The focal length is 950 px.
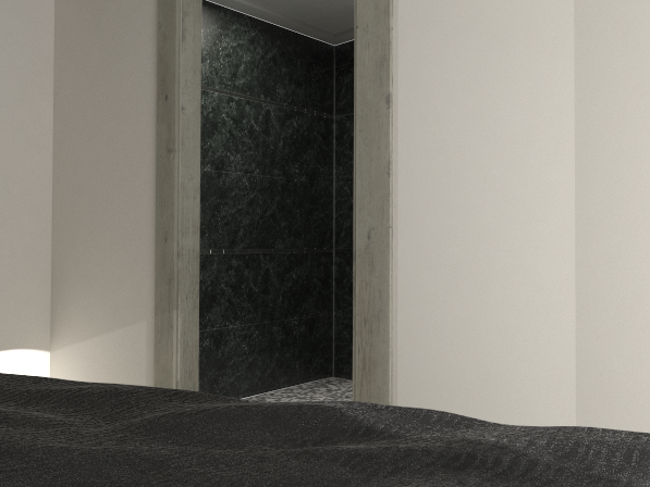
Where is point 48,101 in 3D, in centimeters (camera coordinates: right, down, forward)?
(-153, -80, 544)

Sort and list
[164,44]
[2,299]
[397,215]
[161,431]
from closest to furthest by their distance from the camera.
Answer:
1. [161,431]
2. [397,215]
3. [164,44]
4. [2,299]

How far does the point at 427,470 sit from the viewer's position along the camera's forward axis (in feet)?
4.75

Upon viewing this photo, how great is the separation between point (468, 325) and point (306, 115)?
4.27 m

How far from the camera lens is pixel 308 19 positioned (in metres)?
7.22

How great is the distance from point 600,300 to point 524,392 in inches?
18.4

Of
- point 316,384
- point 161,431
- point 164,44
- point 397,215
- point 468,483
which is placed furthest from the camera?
point 316,384

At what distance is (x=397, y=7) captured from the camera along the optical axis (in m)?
3.85

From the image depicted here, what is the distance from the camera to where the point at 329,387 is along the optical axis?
7.46 metres

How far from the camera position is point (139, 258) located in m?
4.95

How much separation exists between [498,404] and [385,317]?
0.58m

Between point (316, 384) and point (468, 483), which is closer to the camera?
point (468, 483)

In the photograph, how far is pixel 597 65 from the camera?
340 centimetres

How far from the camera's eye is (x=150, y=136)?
490 centimetres

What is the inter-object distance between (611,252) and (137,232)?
8.38ft

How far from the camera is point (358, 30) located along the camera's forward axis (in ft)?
13.0

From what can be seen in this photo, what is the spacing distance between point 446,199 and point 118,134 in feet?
6.88

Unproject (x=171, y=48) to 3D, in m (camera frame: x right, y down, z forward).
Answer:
(-0.76, -0.97, 4.77)

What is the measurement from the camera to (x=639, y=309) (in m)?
3.30

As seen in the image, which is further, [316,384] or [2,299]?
[316,384]

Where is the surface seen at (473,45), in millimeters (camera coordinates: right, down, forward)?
(582, -780, 3676)

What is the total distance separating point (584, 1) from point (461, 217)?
0.94 metres

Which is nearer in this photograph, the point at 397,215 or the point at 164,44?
the point at 397,215
